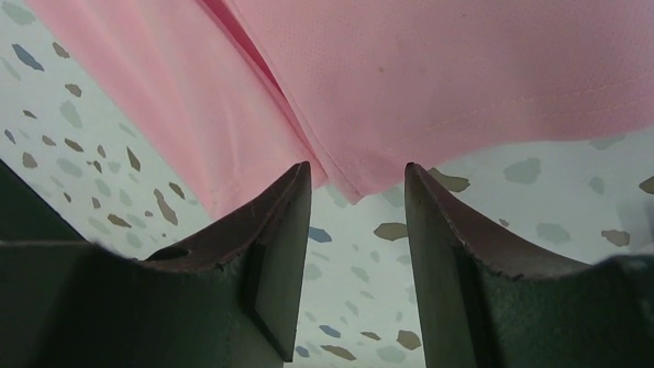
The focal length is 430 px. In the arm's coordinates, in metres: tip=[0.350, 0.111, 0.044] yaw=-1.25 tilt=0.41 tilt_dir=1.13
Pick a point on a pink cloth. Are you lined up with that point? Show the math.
Pink cloth: at (359, 12)
Going straight down, the gripper lands at: (380, 124)
Offset right in the picture ~ -0.008 m
Offset up in the picture ~ 0.046 m
Picture right, in the arm's axes = (cos(yaw), sin(yaw)) = (cos(-1.25), sin(-1.25)) = (0.315, -0.949)
Picture up, in the arm's axes = (-sin(yaw), cos(yaw)) = (0.949, 0.315)
Move = offset right * picture right + offset up * picture up = -0.008 * (0.315, -0.949) + 0.046 * (0.949, 0.315) = (0.041, 0.022) m
Target = tip + move = (0.350, 0.111) + (0.041, 0.022) = (0.391, 0.133) m
Distance to move = sqrt(0.041**2 + 0.022**2) = 0.047 m
Lined up (within 0.02 m)? 0.047 >= 0.02, so no
